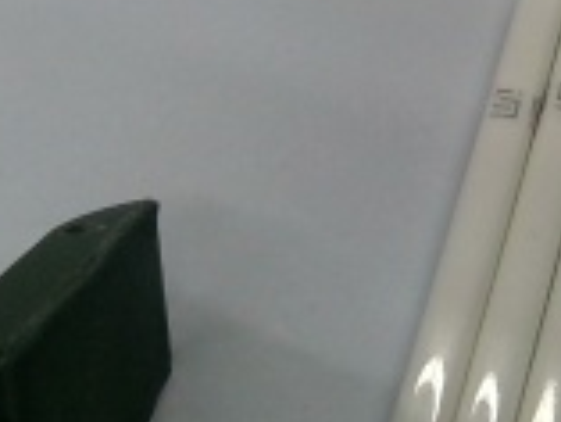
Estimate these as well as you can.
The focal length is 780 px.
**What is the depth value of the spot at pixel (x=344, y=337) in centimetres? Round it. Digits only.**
10

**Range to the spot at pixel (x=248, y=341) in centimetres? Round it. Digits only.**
10

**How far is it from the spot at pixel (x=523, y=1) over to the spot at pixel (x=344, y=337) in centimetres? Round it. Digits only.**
6

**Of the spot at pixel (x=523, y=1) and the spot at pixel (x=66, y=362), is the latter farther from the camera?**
no

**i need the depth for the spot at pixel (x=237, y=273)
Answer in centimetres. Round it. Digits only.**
11

